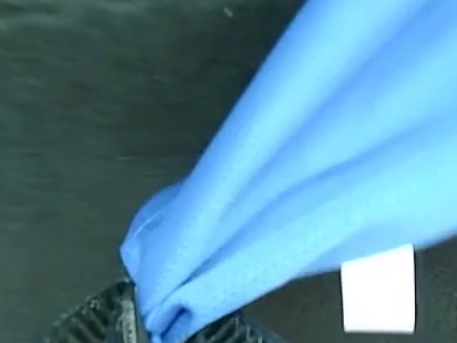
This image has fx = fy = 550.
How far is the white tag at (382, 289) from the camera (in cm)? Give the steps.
Real size ≈ 2.2 cm
Edge pixels: (342, 291), (415, 289)
Apparent size = √((415 − 342)² + (291 − 289)²) = 73 px
Distance = focal length × real size ÷ apparent size = 550 × 2.2 ÷ 73 = 16.6 cm
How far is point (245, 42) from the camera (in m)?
0.14
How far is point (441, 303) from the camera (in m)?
0.17
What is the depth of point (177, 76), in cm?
14.4
